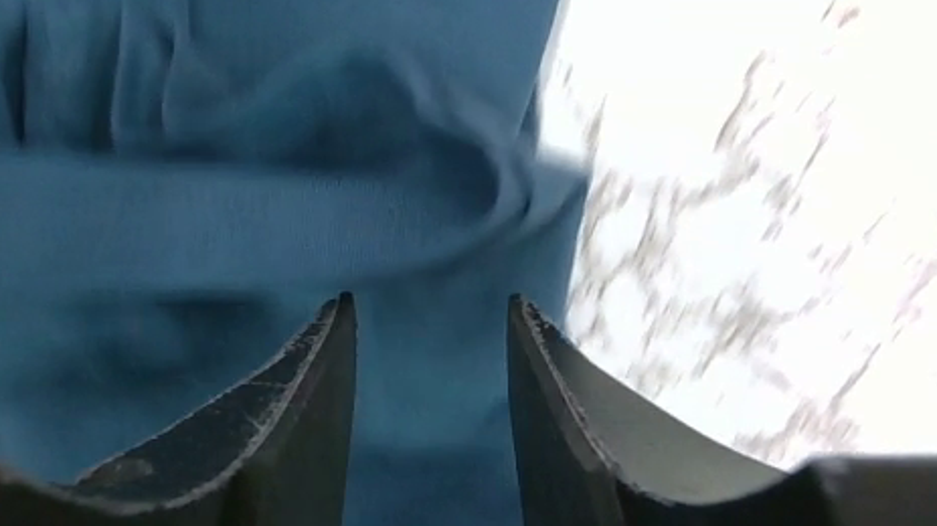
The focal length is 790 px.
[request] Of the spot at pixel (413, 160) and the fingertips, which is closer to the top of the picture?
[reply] the spot at pixel (413, 160)
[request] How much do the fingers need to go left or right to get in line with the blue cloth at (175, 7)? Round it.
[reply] left: 6 centimetres
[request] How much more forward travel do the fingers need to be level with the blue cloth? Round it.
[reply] 8 centimetres
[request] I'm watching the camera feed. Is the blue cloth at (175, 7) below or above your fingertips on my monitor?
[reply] above
